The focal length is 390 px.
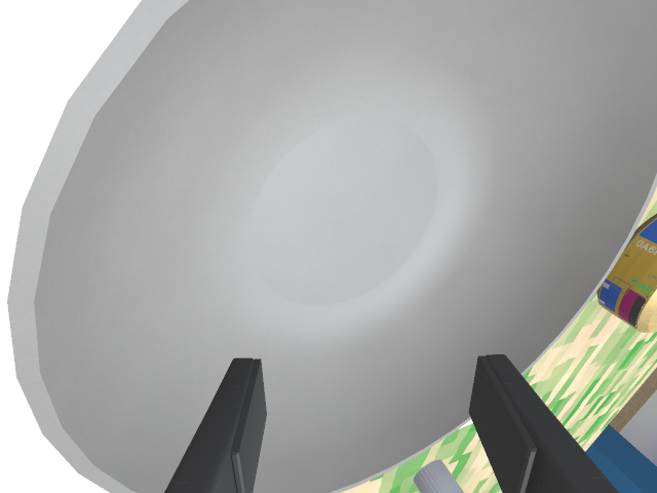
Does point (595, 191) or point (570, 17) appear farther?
point (595, 191)

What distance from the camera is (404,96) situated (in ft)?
0.379

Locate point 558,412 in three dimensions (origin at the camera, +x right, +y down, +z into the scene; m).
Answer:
(0.236, 0.170, 0.399)

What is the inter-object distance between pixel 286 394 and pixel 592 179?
5.10 inches

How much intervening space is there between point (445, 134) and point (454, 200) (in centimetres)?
2.9

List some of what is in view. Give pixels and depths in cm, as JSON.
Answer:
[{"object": "bowl", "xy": [323, 222], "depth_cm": 12.8}, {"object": "cap", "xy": [436, 479], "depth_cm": 29.9}]

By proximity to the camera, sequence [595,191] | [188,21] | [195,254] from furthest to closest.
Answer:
[595,191] → [195,254] → [188,21]

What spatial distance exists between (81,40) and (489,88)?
0.106 metres

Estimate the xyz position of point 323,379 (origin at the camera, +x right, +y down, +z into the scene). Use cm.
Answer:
(-0.2, 5.2, 15.2)

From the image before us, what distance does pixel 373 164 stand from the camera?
0.125 meters

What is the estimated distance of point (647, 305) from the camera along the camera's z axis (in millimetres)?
238

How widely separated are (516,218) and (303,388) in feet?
0.342

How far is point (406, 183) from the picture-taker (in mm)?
135

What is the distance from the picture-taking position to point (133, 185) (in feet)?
0.244

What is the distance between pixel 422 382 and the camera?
163 millimetres

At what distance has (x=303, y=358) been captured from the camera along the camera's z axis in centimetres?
14.9

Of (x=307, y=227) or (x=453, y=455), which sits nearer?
(x=307, y=227)

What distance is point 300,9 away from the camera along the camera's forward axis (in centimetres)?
7.3
